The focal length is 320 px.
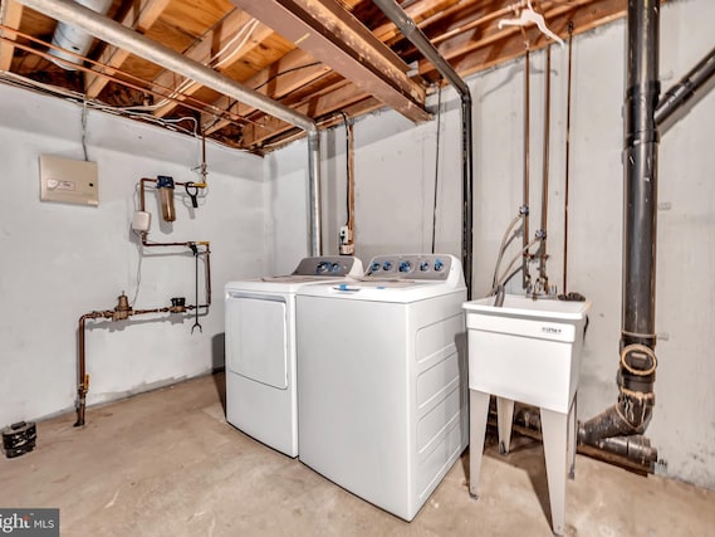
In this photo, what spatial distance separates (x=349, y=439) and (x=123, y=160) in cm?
282

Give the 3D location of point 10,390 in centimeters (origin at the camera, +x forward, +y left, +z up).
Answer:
(230, 231, -82)

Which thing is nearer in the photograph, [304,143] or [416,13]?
[416,13]

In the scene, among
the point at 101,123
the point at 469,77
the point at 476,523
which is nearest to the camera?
the point at 476,523

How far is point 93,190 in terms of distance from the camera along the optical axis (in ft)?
8.45

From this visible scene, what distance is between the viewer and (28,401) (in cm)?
237

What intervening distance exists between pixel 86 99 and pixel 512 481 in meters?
3.77

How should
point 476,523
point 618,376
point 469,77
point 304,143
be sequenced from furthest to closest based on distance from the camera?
point 304,143, point 469,77, point 618,376, point 476,523

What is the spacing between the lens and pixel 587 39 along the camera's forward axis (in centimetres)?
168

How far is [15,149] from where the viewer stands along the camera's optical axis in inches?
90.4

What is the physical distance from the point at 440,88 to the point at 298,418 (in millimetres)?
2350

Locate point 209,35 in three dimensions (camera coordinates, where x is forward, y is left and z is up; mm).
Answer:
(2099, 929, 1470)

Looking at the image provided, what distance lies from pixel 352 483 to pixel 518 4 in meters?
2.38

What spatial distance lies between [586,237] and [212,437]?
2560 millimetres

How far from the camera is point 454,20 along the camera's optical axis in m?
1.86

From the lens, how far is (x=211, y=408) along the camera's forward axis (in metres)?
2.56

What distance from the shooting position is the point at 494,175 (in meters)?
2.05

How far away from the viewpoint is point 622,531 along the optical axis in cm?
126

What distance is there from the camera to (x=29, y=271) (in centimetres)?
236

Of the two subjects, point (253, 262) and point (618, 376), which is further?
point (253, 262)

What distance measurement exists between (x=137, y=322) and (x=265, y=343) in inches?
64.4

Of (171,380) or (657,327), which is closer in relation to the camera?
(657,327)

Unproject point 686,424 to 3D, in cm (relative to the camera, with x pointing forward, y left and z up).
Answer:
(148, -160, -76)
